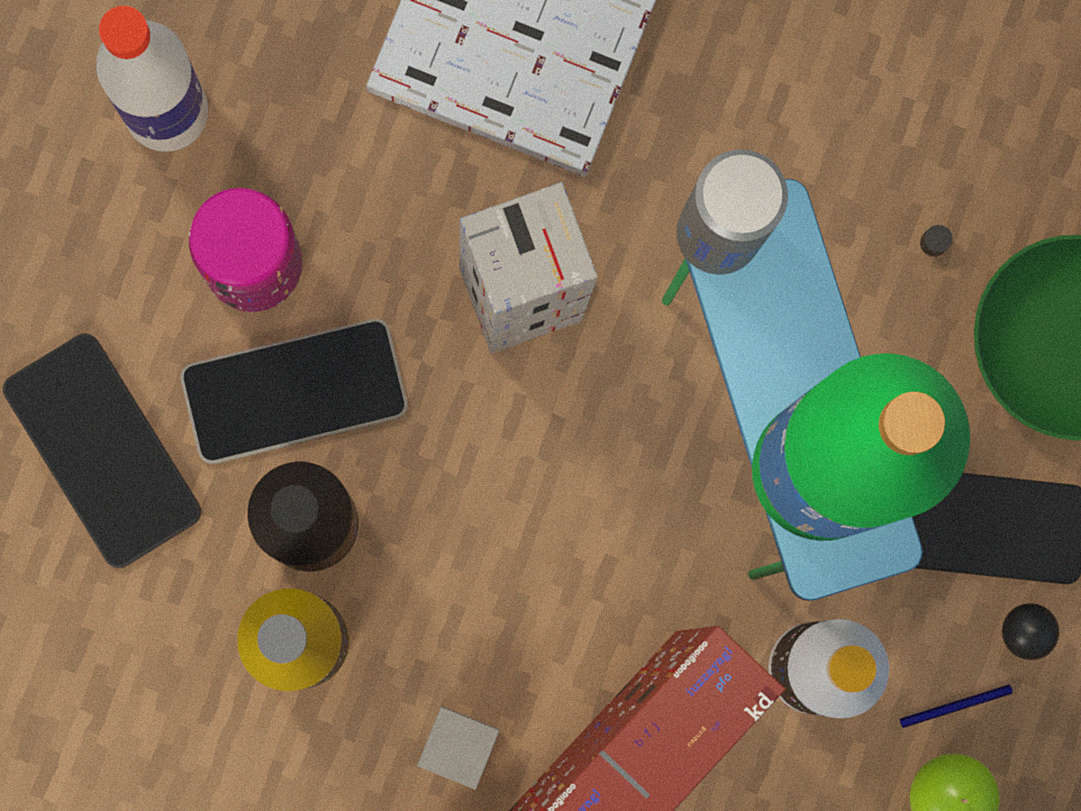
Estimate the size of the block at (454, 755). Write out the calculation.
True span: about 4.3 cm
Edges: (446, 777), (470, 717)
Apparent span = sqrt((470 - 446)^2 + (777 - 717)^2) = 65 px
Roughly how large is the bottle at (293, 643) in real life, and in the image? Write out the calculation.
True span: about 6.5 cm
Edges: (293, 588), (293, 690)
Apparent span = 690 - 588 = 102 px
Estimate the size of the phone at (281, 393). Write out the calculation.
True span: about 15.0 cm
Edges: (189, 416), (397, 366)
Apparent span = sqrt((397 - 189)^2 + (416 - 366)^2) = 214 px
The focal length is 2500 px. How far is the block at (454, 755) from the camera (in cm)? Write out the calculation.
Depth = focal length * true span / apparent span = 2500 * 4.3 / 65 = 165.4 cm
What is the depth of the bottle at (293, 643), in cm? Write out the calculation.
Depth = focal length * true span / apparent span = 2500 * 6.5 / 102 = 159.3 cm
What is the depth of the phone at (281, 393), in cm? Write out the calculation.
Depth = focal length * true span / apparent span = 2500 * 15.0 / 214 = 175.2 cm
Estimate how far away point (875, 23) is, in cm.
181.3
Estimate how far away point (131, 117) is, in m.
1.68
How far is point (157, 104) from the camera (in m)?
1.65
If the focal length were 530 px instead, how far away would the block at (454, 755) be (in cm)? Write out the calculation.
Depth = focal length * true span / apparent span = 530 * 4.3 / 65 = 35.1 cm
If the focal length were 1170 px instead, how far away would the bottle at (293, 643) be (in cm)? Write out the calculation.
Depth = focal length * true span / apparent span = 1170 * 6.5 / 102 = 74.6 cm
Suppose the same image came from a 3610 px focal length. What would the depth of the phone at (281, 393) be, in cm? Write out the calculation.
Depth = focal length * true span / apparent span = 3610 * 15.0 / 214 = 253.0 cm
